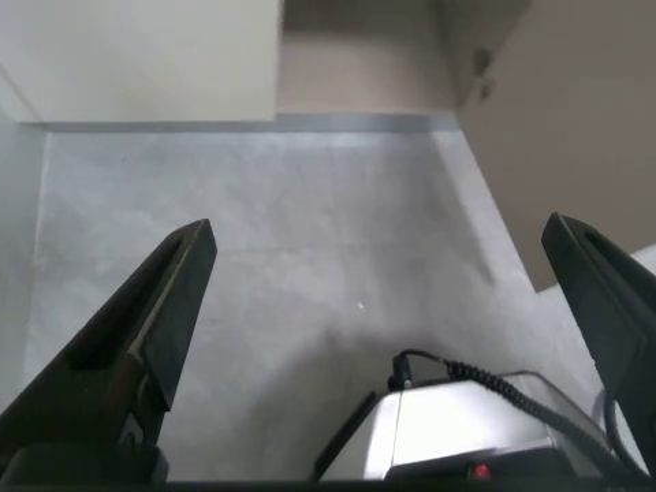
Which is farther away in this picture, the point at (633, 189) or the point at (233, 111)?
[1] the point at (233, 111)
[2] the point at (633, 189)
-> [1] the point at (233, 111)
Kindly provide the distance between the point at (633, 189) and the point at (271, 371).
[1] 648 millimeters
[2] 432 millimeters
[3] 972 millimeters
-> [1] 648 millimeters
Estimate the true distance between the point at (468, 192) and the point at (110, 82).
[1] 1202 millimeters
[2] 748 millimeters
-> [2] 748 millimeters
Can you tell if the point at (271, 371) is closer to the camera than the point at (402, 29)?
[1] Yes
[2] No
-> [1] Yes
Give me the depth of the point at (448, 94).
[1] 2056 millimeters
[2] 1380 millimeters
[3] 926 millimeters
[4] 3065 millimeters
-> [3] 926 millimeters
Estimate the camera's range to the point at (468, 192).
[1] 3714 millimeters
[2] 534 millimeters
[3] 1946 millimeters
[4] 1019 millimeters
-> [4] 1019 millimeters
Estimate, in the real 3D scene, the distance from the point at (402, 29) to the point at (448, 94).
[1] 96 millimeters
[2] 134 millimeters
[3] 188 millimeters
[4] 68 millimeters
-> [3] 188 millimeters
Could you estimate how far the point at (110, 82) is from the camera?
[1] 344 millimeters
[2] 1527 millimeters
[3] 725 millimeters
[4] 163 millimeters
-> [3] 725 millimeters
